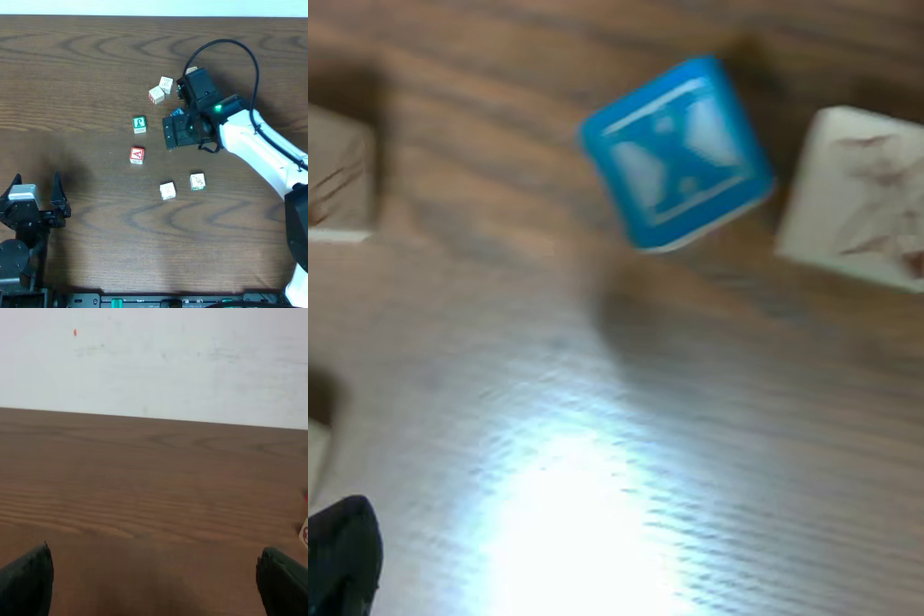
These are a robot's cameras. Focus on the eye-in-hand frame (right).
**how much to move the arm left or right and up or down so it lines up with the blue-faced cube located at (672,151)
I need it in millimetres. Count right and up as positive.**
(4, 54)

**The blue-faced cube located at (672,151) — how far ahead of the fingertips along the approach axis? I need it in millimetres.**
52

